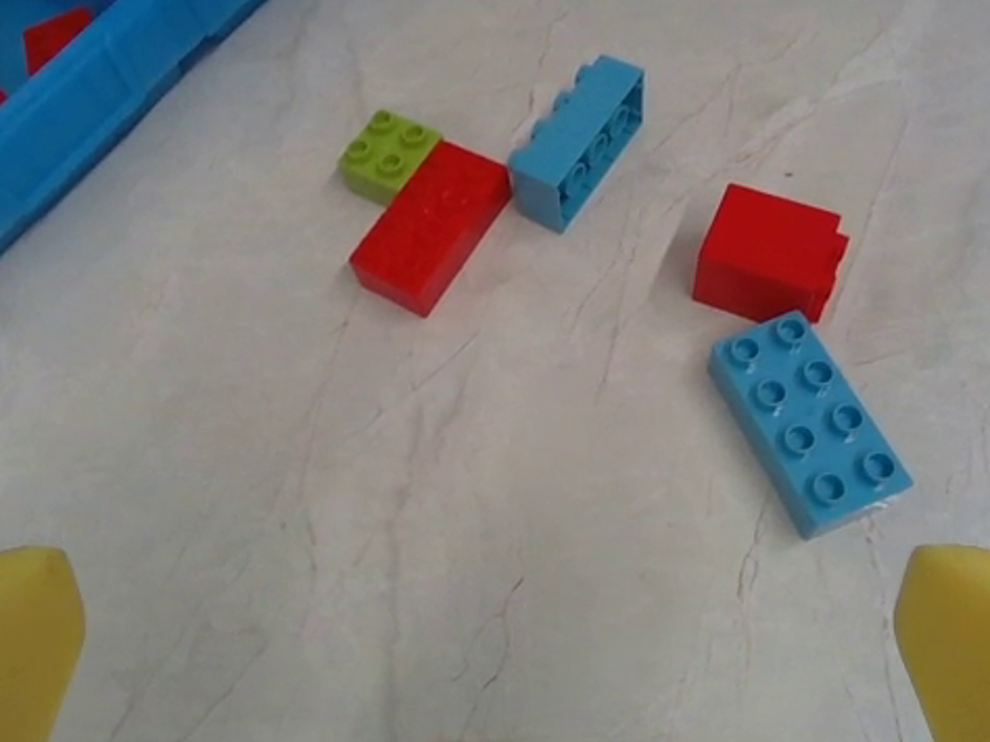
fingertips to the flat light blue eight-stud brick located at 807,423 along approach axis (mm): 133
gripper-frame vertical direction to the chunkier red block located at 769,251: down
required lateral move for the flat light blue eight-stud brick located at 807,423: right
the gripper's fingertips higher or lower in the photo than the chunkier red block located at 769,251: lower
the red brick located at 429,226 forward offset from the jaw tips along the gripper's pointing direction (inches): 8.4
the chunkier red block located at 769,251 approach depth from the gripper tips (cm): 17.4
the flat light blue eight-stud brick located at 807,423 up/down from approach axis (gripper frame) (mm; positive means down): +74
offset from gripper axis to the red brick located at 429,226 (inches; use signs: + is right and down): (-0.8, +1.7)
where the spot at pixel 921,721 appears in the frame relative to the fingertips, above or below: below
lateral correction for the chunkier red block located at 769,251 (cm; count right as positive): +9.3
